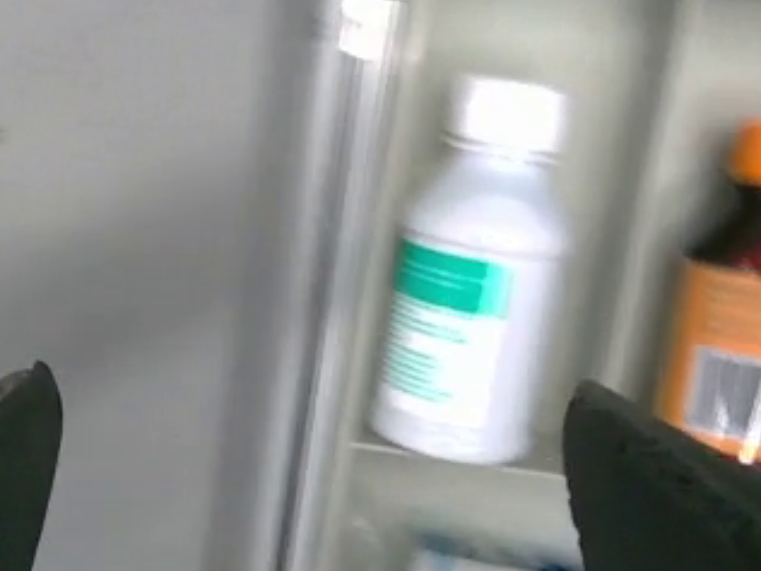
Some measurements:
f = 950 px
Taking its longest dimension, the small white-capped bottle near (487, 232) measures about 9.9 centimetres.
A grasp on the small white-capped bottle near (487, 232) requires a jaw opening of about 4.3 centimetres.
